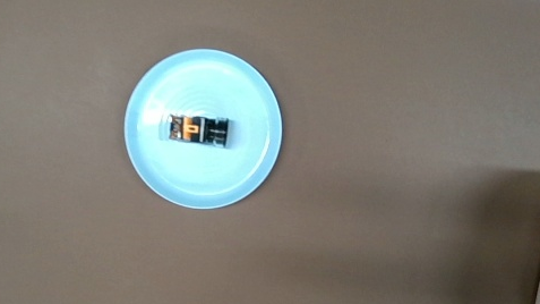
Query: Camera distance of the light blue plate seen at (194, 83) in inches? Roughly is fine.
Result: 20 in
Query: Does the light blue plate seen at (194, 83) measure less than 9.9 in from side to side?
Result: yes
